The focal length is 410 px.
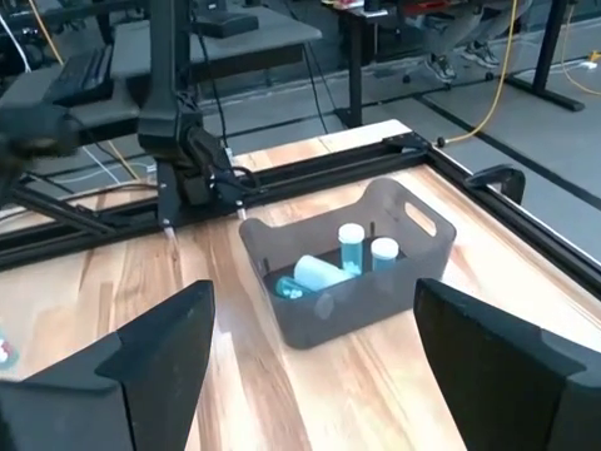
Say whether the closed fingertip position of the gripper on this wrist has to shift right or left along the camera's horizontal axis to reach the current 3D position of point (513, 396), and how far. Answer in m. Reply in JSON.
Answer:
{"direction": "right", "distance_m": 0.030}

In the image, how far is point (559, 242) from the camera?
1.527ft

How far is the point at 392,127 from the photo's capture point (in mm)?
784

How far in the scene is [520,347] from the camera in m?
0.068

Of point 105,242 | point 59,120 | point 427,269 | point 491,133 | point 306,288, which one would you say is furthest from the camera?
point 491,133

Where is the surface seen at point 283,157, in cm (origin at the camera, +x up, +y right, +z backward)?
(12.1, -3.1, -72.0)

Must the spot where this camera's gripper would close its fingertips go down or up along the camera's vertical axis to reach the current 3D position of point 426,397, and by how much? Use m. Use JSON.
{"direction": "down", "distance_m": 0.127}

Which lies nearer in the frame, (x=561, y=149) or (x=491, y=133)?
(x=561, y=149)

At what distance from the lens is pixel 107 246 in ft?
1.839

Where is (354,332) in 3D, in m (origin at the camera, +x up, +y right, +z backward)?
(-0.107, 0.054, -0.406)

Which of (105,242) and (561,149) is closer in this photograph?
(105,242)

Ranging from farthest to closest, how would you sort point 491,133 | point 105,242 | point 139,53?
point 491,133 → point 139,53 → point 105,242

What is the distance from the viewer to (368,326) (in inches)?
16.17

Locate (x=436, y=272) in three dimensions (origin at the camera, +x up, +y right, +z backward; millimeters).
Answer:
(-46, 132, -402)

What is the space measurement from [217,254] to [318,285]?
0.529 ft

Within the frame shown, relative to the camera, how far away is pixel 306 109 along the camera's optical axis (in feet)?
9.976

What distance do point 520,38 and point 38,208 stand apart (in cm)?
418.2

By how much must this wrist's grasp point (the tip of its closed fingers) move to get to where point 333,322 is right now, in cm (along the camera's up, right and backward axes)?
(-7.2, 2.5, -27.2)

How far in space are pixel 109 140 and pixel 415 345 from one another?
0.744 metres

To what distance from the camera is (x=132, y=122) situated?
2.749ft

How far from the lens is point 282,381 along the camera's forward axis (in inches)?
14.56

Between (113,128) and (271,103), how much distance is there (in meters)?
2.511

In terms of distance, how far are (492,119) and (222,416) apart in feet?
9.194

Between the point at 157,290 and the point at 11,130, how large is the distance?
0.256 meters

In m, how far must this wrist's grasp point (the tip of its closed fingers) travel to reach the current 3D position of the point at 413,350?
0.310

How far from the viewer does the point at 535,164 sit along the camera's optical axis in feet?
7.193

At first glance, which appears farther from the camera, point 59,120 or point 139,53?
point 139,53
